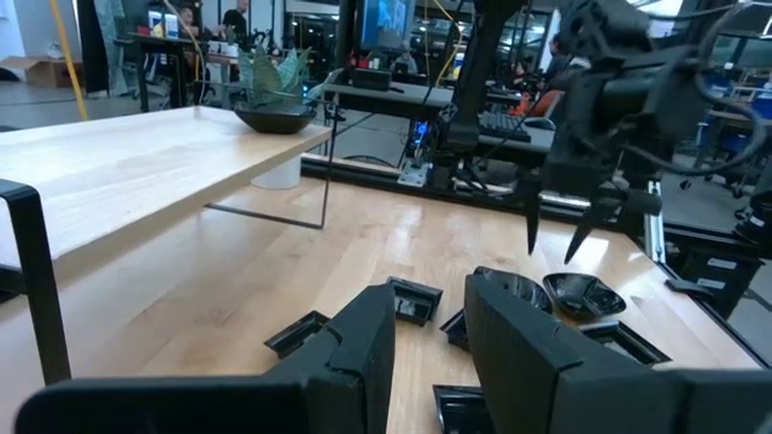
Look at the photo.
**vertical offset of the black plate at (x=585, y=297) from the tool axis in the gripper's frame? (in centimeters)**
down by 17.9 cm

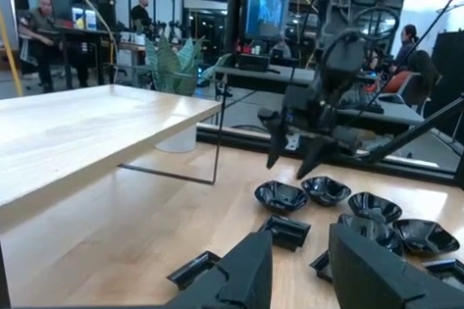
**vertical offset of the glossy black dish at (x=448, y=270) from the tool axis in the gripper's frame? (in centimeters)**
down by 18.9 cm

